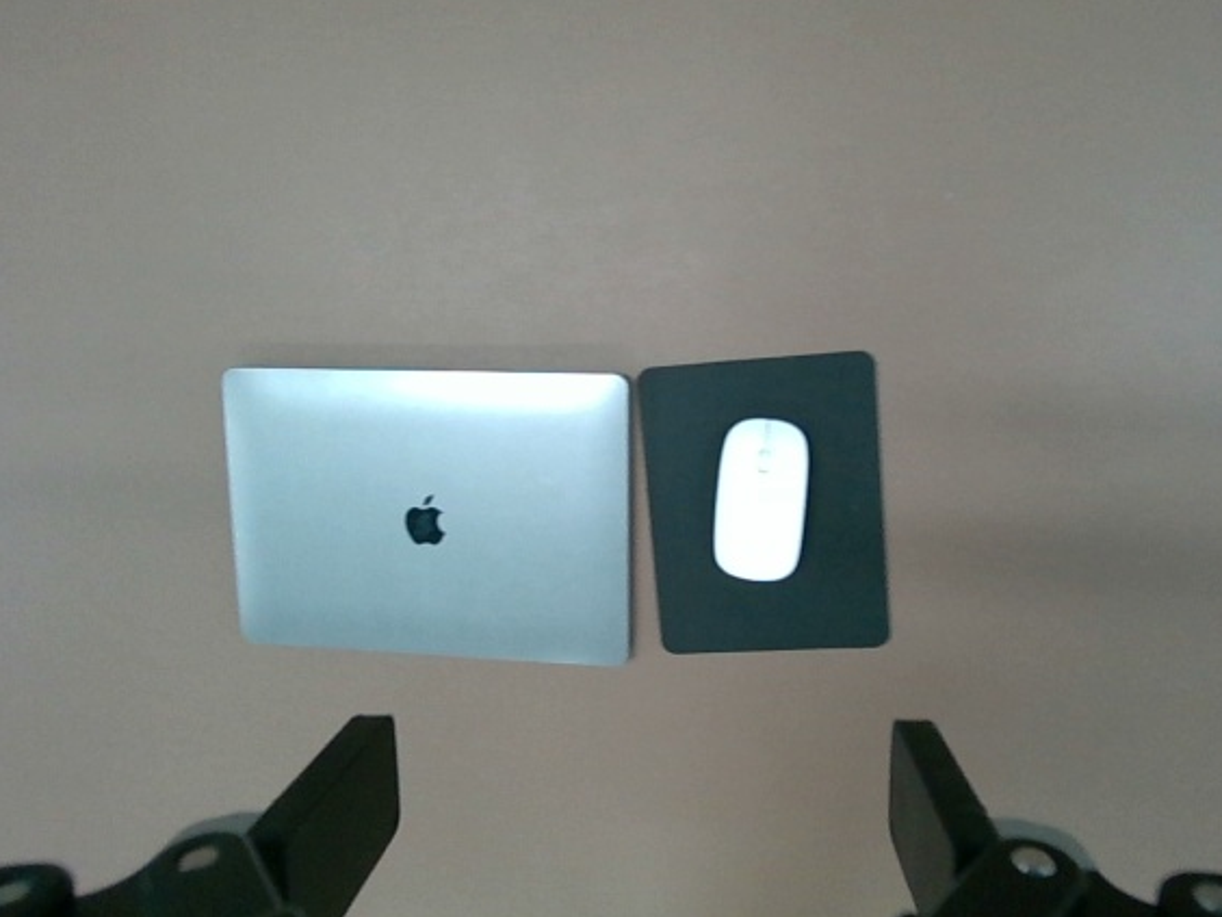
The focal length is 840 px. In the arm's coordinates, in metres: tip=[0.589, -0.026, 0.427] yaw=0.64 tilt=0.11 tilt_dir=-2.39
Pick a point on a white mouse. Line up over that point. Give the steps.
White mouse: at (763, 467)
Going straight down, the gripper lands at: (748, 475)
Gap right in the image ≈ 0.011 m
Gap up in the image ≈ 0.006 m
Image right, in the arm's axes = (cos(yaw), sin(yaw)) = (cos(0.64), sin(0.64)) = (0.802, 0.597)
Image up, in the arm's axes = (-sin(yaw), cos(yaw)) = (-0.597, 0.802)
Move = gap right × image right + gap up × image up = 0.011 × (0.802, 0.597) + 0.006 × (-0.597, 0.802) = (0.005, 0.011) m
Goal = tip + move = (0.589, -0.026) + (0.005, 0.011) = (0.594, -0.015) m
Length of the move = √(0.005² + 0.011²) = 0.012 m
Lined up before the move (within 0.02 m)? 0.012 < 0.02, so yes
